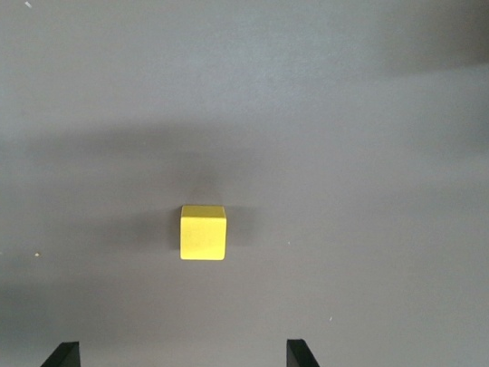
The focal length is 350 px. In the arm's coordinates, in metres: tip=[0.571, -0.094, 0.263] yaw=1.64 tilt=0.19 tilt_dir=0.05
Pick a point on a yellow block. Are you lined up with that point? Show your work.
Yellow block: pixel (203, 222)
Where the gripper would land: (196, 201)
Gap right in the picture: about 0.008 m
Gap up in the picture: about -0.012 m
Picture right, in the arm's axes = (cos(yaw), sin(yaw)) = (cos(1.64), sin(1.64)) = (-0.069, 0.998)
Picture up, in the arm's axes = (-sin(yaw), cos(yaw)) = (-0.998, -0.069)
Move = gap right * picture right + gap up * picture up = 0.008 * (-0.069, 0.998) + (-0.012) * (-0.998, -0.069) = (0.011, 0.009) m
Target = tip + move = (0.571, -0.094) + (0.011, 0.009) = (0.582, -0.085) m
Distance to move = sqrt(0.011^2 + 0.009^2) = 0.014 m
Lined up (within 0.02 m)? 0.014 < 0.02, so yes
